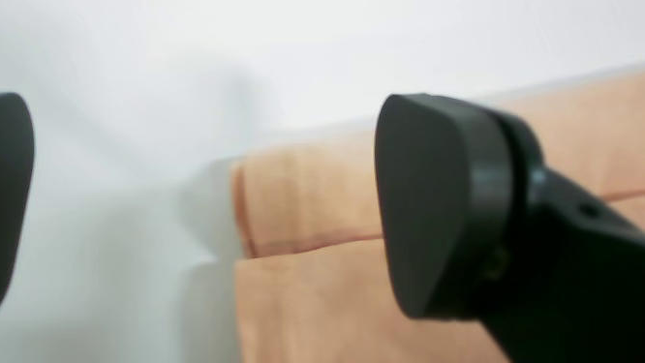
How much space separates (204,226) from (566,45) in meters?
0.14

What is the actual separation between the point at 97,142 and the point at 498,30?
0.16 meters

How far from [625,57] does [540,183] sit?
129mm

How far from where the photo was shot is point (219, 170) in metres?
0.20

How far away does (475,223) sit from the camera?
7.7 cm

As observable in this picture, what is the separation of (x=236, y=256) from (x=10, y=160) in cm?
12.2

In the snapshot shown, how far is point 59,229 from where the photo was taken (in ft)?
0.72

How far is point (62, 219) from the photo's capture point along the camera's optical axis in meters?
0.22

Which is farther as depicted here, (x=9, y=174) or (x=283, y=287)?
(x=283, y=287)

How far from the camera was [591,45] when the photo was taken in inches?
7.25

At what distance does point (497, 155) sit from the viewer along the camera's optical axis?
0.08m

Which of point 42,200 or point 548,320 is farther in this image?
point 42,200

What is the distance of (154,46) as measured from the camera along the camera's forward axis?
21.0 centimetres

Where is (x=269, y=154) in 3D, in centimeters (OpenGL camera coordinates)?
(-1.9, 0.9, -18.2)

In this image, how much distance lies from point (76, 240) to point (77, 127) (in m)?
0.05

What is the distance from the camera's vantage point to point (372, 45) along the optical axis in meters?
0.20

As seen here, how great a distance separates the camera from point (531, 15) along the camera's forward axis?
0.19 meters

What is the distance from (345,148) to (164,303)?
9.8 centimetres

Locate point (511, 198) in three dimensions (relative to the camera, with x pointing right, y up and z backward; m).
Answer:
(0.025, -0.002, -0.078)

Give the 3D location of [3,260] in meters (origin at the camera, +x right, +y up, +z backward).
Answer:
(-0.058, -0.015, -0.088)
